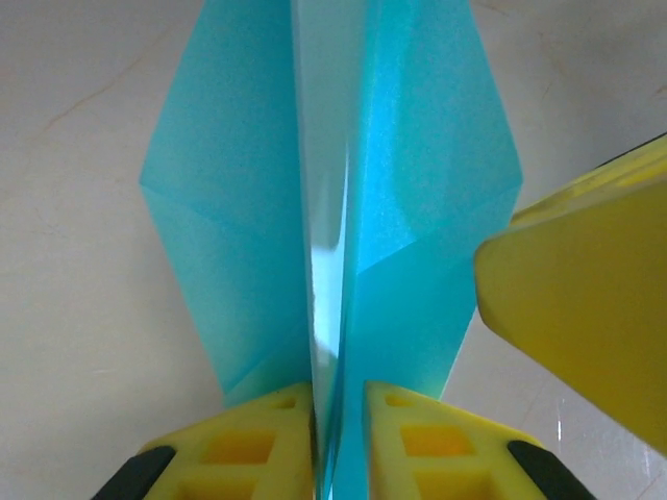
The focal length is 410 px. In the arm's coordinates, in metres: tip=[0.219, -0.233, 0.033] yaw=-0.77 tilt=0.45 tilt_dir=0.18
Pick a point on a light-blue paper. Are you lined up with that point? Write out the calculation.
Light-blue paper: pixel (357, 109)
Spot straight below the gripper: (340, 401)
Error right in the picture ≈ 0.010 m
Error up in the picture ≈ 0.069 m
Picture right, in the arm's axes = (cos(yaw), sin(yaw)) = (cos(-0.77), sin(-0.77)) = (0.718, -0.696)
Picture up, in the arm's axes = (-sin(yaw), cos(yaw)) = (0.696, 0.718)
Move = error right × picture right + error up × picture up = 0.010 × (0.718, -0.696) + 0.069 × (0.696, 0.718) = (0.055, 0.043) m
Goal = tip + move = (0.219, -0.233) + (0.055, 0.043) = (0.274, -0.190) m
Length of the move = √(0.055² + 0.043²) = 0.070 m
Lined up (within 0.02 m)? 0.070 ≥ 0.02, so no
